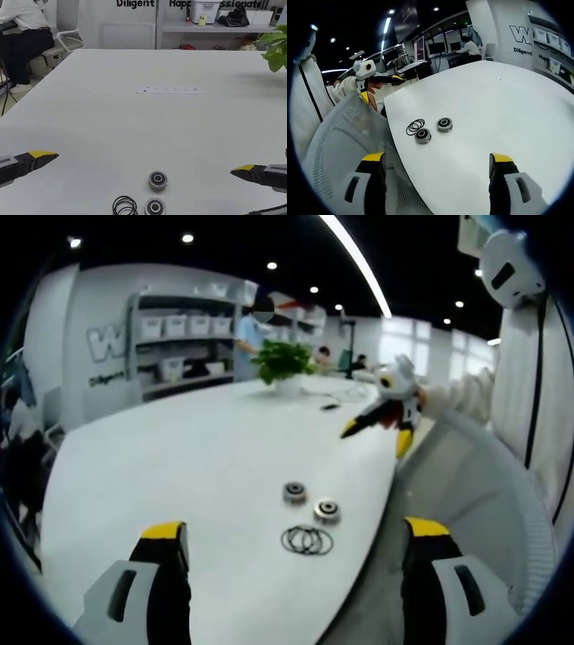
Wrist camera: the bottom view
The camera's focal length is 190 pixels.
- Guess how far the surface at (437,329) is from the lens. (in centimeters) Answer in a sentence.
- The distance from the camera to the surface at (437,329) is 324.7 cm.
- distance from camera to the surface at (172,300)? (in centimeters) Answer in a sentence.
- The photo places the surface at (172,300) at a depth of 151.6 cm.
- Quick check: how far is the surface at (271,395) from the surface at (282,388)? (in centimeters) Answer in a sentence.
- The distance separating the surface at (271,395) and the surface at (282,388) is roughly 8.3 cm.
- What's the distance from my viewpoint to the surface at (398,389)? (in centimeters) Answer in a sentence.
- Looking through the camera, the surface at (398,389) is about 30.4 cm away.
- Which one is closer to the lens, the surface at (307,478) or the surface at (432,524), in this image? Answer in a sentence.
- When the surface at (307,478) and the surface at (432,524) are compared by distance to the camera, the closer is the surface at (432,524).
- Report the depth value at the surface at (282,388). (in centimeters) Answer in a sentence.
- The range from the camera to the surface at (282,388) is 98.2 cm.
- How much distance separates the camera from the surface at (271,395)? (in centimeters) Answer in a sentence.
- The camera is separated from the surface at (271,395) by 103.1 cm.
